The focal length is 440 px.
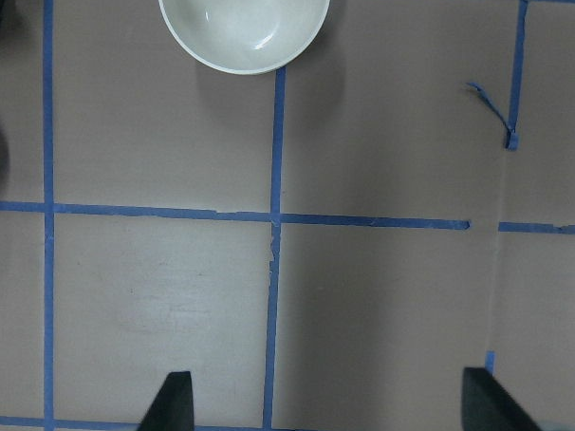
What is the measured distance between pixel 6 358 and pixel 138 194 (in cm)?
23.4

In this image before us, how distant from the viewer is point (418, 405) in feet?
1.59

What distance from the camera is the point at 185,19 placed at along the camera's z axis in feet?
1.35

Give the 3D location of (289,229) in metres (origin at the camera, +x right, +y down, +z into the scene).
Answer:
(0.003, 0.015, 0.469)

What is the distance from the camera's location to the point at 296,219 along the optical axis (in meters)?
0.47

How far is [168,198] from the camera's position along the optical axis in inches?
18.36

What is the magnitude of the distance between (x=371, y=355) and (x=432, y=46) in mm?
333

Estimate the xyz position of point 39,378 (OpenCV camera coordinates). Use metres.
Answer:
(-0.273, 0.179, 0.482)

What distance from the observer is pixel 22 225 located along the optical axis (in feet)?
1.54

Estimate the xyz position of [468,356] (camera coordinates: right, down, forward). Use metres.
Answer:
(0.198, 0.155, 0.480)

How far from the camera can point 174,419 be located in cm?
12.4

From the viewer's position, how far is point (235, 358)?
480 millimetres

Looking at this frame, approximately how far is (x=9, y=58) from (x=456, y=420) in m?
0.61

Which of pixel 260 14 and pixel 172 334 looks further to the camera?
pixel 172 334

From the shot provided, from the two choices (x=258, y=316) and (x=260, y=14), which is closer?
(x=260, y=14)

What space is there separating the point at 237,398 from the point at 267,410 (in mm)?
35

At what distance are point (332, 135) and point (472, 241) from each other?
18.7 centimetres

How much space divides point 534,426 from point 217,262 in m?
0.39

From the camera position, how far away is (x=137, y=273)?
18.61 inches

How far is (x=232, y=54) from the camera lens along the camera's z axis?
0.43 meters
